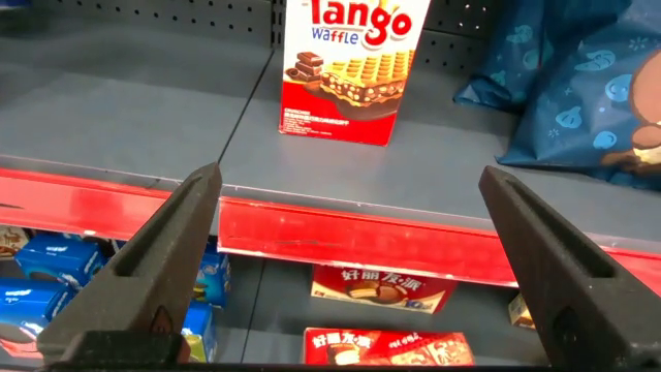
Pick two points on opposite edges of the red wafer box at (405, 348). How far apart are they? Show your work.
Physical span ≈ 26.0 cm
Edge pixels: (303, 345), (471, 351)
Apparent span = √((471 - 303)² + (351 - 345)²) = 168 px
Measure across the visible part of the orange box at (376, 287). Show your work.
Physical span ≈ 27.0 cm
Edge pixels: (313, 278), (449, 298)
Apparent span = √((449 - 313)² + (298 - 278)²) = 137 px
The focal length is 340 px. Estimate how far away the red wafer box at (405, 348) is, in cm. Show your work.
Distance from the camera = focal length × physical span / apparent span = 340 × 26.0 / 168 = 52.6 cm
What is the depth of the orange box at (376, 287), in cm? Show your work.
Distance from the camera = focal length × physical span / apparent span = 340 × 27.0 / 137 = 67.0 cm
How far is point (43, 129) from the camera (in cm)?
26.5
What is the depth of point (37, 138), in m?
0.255
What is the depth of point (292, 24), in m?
0.252
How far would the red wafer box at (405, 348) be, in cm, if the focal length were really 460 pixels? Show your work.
Distance from the camera = focal length × physical span / apparent span = 460 × 26.0 / 168 = 71.2 cm
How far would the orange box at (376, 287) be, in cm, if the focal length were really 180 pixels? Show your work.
Distance from the camera = focal length × physical span / apparent span = 180 × 27.0 / 137 = 35.5 cm
